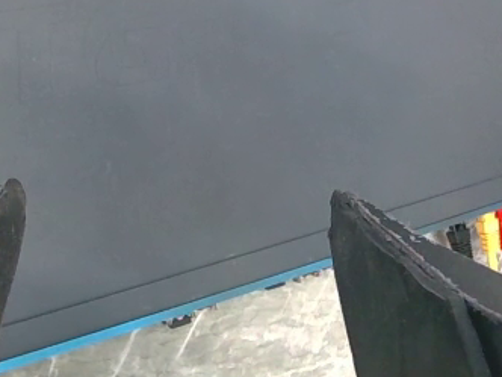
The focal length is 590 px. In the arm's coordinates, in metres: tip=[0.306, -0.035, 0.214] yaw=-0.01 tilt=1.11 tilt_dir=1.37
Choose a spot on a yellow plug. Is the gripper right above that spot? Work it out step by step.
Yellow plug: at (489, 226)
Spot straight below the gripper: (72, 221)
Error right in the image ~ 0.283 m
Error up in the image ~ 0.005 m
Image right, in the arm's axes = (cos(yaw), sin(yaw)) = (cos(-0.01), sin(-0.01)) = (1.000, -0.010)
Image up, in the arm's axes = (-sin(yaw), cos(yaw)) = (0.010, 1.000)
Move = error right * image right + error up * image up = 0.283 * (1.000, -0.010) + 0.005 * (0.010, 1.000) = (0.283, 0.002) m
Target = tip + move = (0.306, -0.035) + (0.283, 0.002) = (0.589, -0.033) m
Distance to move = sqrt(0.283**2 + 0.002**2) = 0.283 m
Lined up (within 0.02 m)? 0.283 >= 0.02, so no
